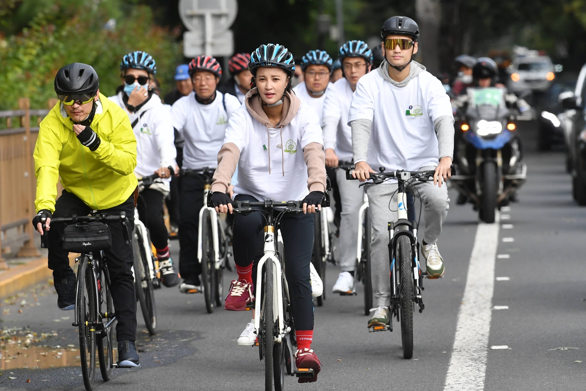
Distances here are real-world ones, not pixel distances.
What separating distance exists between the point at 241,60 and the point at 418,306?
641 cm

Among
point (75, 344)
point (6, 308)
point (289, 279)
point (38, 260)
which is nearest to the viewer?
point (289, 279)

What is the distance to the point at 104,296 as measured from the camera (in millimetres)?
13648

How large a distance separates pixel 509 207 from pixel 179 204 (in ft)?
47.0

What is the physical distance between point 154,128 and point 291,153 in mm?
4943

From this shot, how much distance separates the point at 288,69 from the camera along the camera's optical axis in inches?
489

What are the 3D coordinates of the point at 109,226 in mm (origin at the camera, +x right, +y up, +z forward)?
(-1119, -187, 13437)

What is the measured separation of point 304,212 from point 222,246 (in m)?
6.92

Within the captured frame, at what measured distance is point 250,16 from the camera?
240ft

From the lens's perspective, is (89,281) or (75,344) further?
(75,344)

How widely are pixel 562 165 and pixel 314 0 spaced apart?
18931mm

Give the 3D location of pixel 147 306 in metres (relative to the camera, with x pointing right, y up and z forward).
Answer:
(-1.09, -0.83, 16.42)

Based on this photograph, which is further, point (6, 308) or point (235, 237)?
point (6, 308)

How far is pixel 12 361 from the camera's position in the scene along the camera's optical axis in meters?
14.8

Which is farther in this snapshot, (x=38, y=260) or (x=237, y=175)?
(x=38, y=260)

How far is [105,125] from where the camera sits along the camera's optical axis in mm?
13094

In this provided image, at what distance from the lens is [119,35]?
4153cm

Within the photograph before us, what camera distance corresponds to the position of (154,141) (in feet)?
57.6

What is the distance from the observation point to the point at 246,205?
466 inches

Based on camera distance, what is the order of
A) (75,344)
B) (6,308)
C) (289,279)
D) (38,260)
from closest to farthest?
(289,279), (75,344), (6,308), (38,260)

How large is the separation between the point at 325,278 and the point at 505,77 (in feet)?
77.2

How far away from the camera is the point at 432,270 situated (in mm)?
14836

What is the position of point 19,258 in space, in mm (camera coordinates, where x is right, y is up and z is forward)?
(-2903, -670, 23391)
